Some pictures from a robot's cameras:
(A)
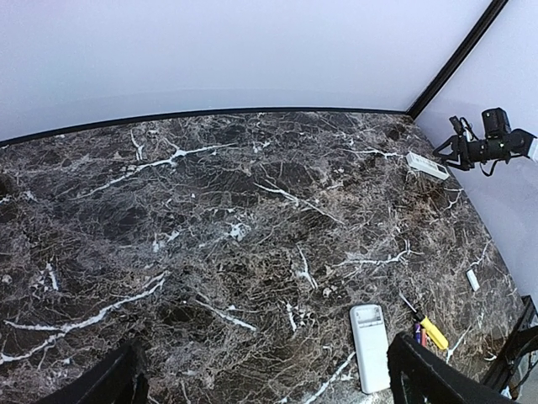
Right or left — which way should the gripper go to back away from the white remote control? left
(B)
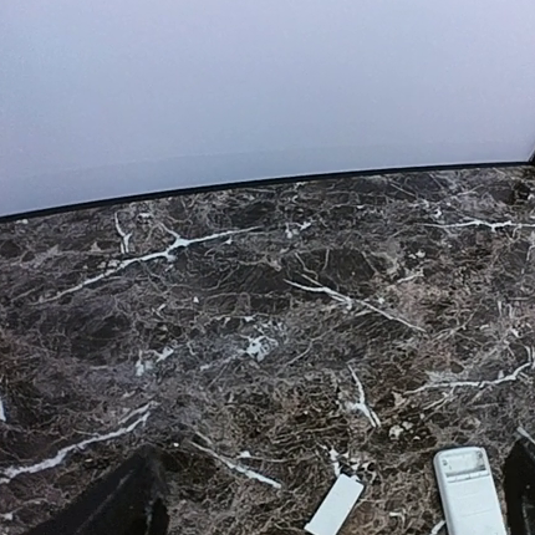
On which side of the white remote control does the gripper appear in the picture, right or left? left
